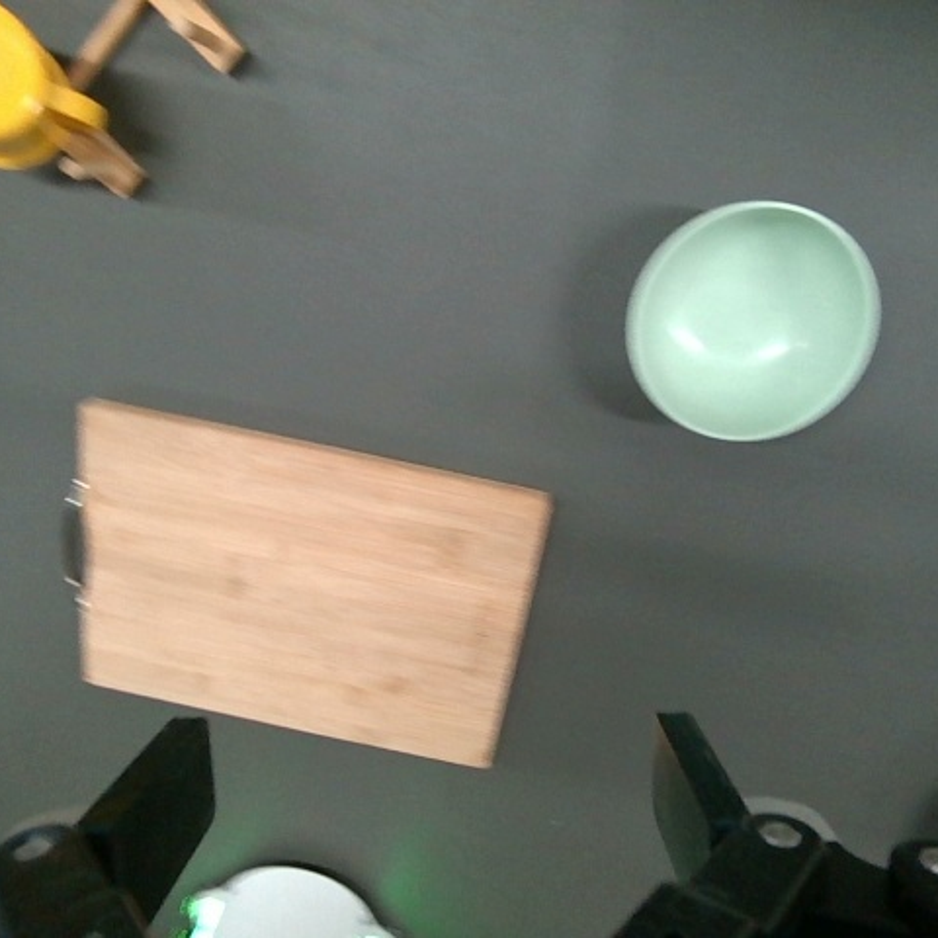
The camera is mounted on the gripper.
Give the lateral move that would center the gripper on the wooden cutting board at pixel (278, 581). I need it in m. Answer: 0.141 m left.
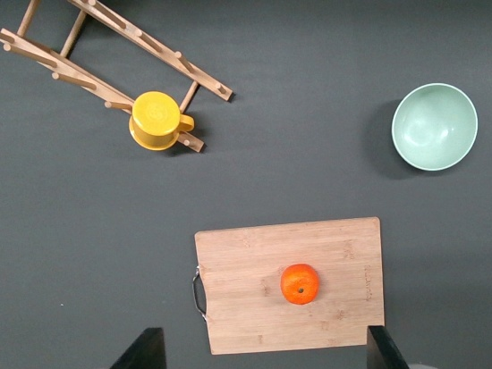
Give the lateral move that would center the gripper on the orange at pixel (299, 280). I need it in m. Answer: 0.027 m right.
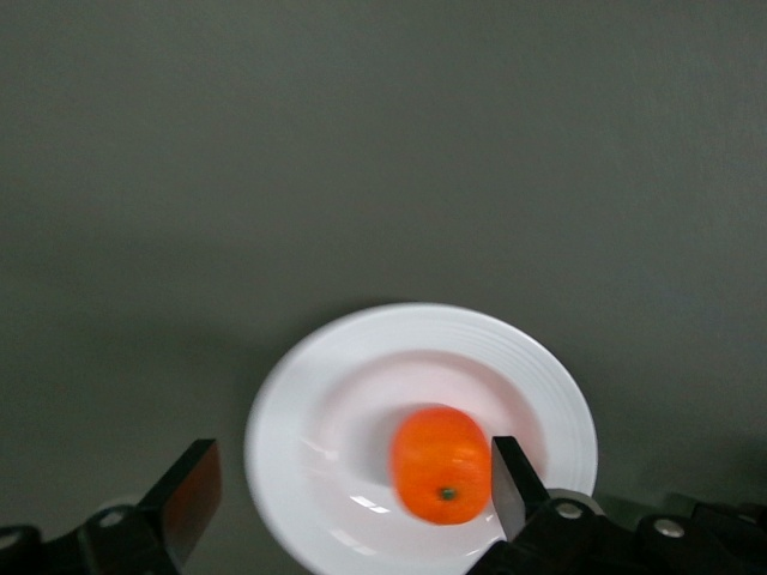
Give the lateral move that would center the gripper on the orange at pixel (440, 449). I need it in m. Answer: 0.042 m right.
